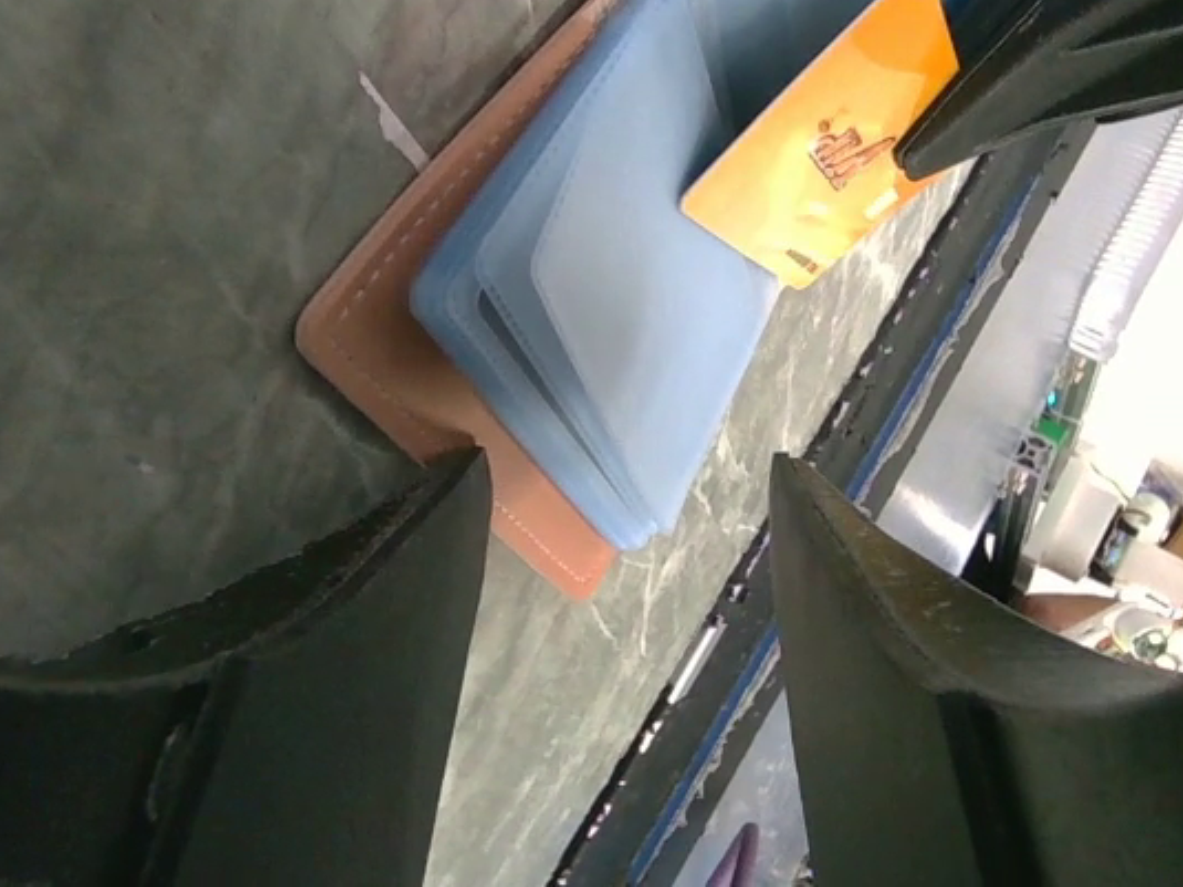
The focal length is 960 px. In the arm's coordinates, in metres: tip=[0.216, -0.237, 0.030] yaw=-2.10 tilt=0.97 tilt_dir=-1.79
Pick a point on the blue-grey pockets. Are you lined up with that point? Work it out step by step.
Blue-grey pockets: pixel (615, 268)
Going straight down, the gripper lands at: (564, 442)
Gap right in the picture ≈ 0.014 m
Gap up in the picture ≈ 0.026 m
Picture right, in the arm's axes = (cos(yaw), sin(yaw)) = (cos(-2.10), sin(-2.10)) = (-0.505, -0.863)
Picture up, in the arm's axes = (-sin(yaw), cos(yaw)) = (0.863, -0.505)
Move = gap right × picture right + gap up × picture up = 0.014 × (-0.505, -0.863) + 0.026 × (0.863, -0.505) = (0.015, -0.025) m
Target = tip + move = (0.216, -0.237) + (0.015, -0.025) = (0.231, -0.262) m
Distance to move = √(0.015² + (-0.025)²) = 0.029 m
Lined up (within 0.02 m)? 0.029 ≥ 0.02, so no
